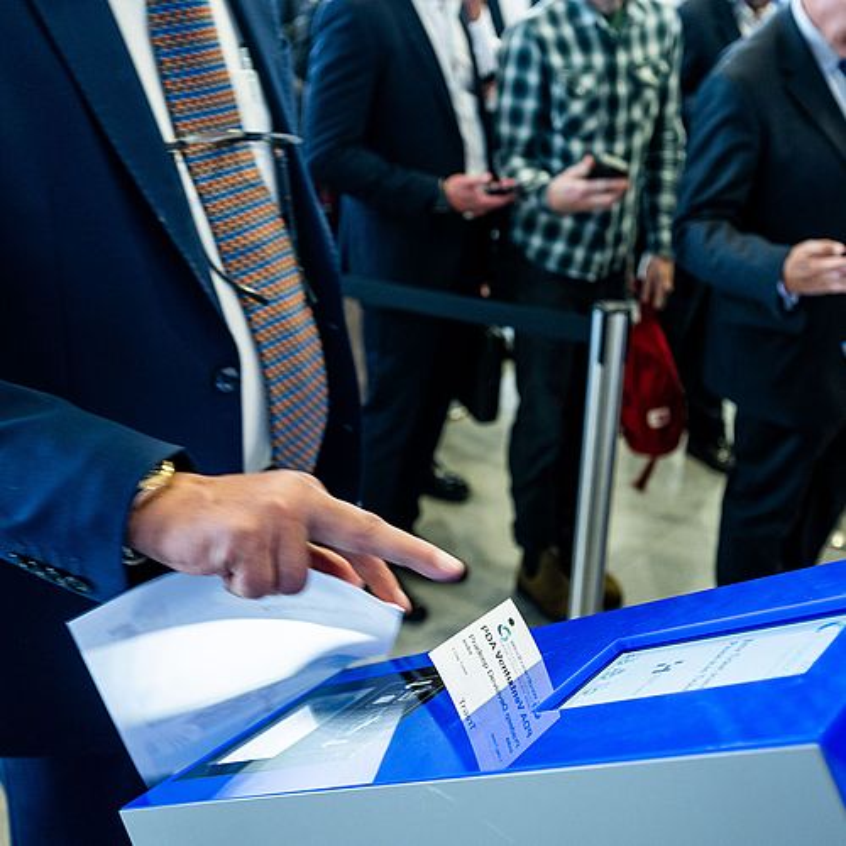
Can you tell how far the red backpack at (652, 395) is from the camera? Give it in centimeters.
416 centimeters

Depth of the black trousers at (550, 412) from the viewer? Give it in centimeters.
418 centimeters

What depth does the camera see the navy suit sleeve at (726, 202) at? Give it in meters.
3.56 meters

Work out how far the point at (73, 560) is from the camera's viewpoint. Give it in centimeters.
220 centimeters

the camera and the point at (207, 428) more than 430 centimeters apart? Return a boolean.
false

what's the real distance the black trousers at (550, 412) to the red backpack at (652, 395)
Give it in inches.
11 inches

